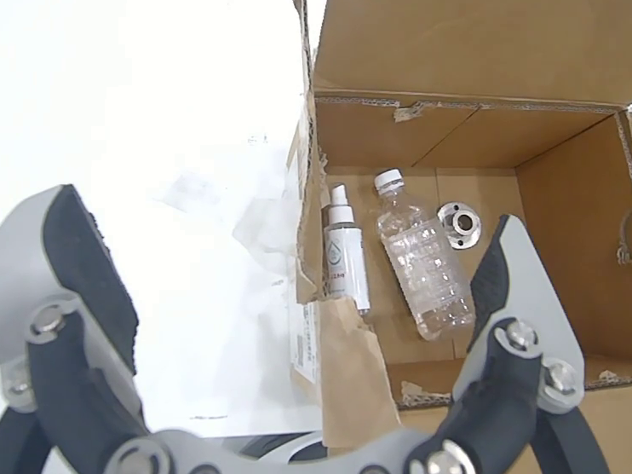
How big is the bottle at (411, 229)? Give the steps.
Physical size ≈ 17.6 cm
Edges: (387, 170), (453, 329)
Size in pixels = √((453 − 387)² + (329 − 170)²) = 172 px
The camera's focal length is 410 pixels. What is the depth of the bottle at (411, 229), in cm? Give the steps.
Distance from the camera = focal length × physical size ÷ size in pixels = 410 × 17.6 ÷ 172 = 42.0 cm
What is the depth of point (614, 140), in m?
0.373
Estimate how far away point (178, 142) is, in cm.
46.6
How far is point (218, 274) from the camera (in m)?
0.436
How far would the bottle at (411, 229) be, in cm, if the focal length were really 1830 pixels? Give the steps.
Distance from the camera = focal length × physical size ÷ size in pixels = 1830 × 17.6 ÷ 172 = 187.3 cm
